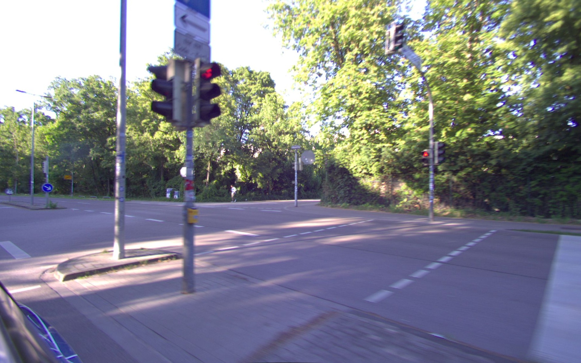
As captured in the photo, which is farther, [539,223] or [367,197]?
[367,197]

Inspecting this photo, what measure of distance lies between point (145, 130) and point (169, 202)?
9112mm

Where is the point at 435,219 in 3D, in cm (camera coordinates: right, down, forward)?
(697, 175, 1404)

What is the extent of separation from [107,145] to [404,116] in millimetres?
36798

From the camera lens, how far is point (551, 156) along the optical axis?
39.2 feet

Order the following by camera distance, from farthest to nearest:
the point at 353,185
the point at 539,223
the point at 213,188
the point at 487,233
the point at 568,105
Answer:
the point at 213,188
the point at 353,185
the point at 539,223
the point at 568,105
the point at 487,233

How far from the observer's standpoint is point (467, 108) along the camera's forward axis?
44.4ft

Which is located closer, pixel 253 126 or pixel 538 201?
pixel 538 201

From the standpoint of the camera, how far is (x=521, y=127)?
13.3m

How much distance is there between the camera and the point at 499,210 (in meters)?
15.8

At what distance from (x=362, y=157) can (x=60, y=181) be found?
55002 millimetres

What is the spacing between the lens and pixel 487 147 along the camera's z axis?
13357mm

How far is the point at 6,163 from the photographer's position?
61355mm

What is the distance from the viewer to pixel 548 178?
40.4 feet

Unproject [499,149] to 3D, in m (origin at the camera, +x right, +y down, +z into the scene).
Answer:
(9.36, -1.33, 13.25)

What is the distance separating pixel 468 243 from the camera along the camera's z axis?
7.82 meters

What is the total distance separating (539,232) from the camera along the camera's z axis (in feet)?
32.2

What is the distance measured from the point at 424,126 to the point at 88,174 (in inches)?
2027

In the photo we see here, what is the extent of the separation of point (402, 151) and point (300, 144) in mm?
19946

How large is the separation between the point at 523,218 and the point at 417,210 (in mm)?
4504

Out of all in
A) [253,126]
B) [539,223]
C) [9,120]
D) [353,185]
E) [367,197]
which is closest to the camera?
[539,223]

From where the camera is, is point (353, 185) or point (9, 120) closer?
point (353, 185)

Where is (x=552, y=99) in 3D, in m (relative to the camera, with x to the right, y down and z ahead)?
(9.71, -2.88, 11.00)
